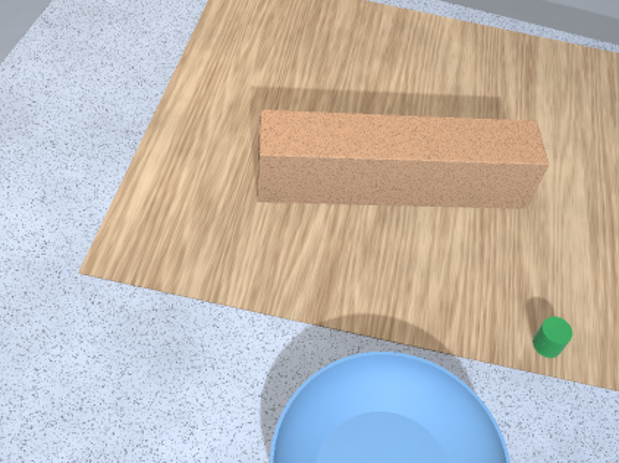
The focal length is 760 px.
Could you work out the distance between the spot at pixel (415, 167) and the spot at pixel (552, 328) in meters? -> 0.12
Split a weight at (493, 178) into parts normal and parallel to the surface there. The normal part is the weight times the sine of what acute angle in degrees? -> 0
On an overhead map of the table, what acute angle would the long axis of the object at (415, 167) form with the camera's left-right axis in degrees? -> 2
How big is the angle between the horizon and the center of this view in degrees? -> 55
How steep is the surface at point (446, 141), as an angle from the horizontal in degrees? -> 0
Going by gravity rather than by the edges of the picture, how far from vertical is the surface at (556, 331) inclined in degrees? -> 89
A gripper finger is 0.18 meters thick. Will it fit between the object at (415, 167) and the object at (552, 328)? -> no
